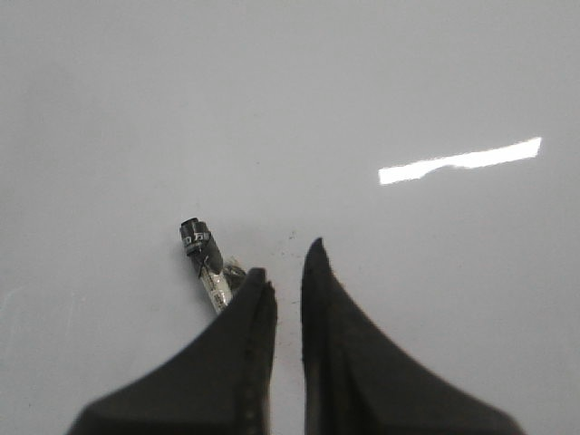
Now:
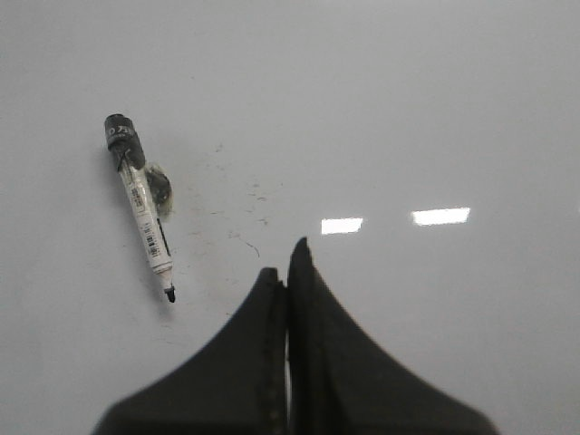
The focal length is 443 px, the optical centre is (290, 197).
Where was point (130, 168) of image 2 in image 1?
[210, 274]
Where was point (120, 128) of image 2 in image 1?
[196, 235]
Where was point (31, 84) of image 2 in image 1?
[104, 186]
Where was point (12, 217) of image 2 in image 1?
[107, 318]
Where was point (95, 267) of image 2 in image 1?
hidden
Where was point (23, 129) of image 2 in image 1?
[103, 231]
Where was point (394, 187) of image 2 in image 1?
[482, 264]
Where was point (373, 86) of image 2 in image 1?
[452, 154]
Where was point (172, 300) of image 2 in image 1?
hidden
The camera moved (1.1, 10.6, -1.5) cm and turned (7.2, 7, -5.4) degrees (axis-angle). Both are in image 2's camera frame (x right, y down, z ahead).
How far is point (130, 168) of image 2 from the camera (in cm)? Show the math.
In image 1: (210, 274)
Lens distortion: small
Without the rotation = (210, 274) rotated by (-7.2, -7, 5.4) degrees = (139, 325)
Disparity in y = 325 - 168 = 157 px
Pixels from centre = 325 - 197 = 128 px
Depth = (focal length · move down - pixels from centre · move ahead) / disparity = (443 · 10.6 - 128 · (-1.5)) / 157 = (4695.8 - (-192)) / 157 = 4887.8 / 157 = 31.1 cm
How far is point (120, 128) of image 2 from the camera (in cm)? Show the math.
In image 1: (196, 235)
Lens distortion: small
Without the rotation = (196, 235) rotated by (-7.2, -7, 5.4) degrees = (129, 282)
Disparity in y = 282 - 128 = 154 px
Pixels from centre = 282 - 197 = 85 px
Depth = (focal length · move down - pixels from centre · move ahead) / disparity = (443 · 10.6 - 85 · (-1.5)) / 154 = (4695.8 - (-127.5)) / 154 = 4823.3 / 154 = 31.3 cm
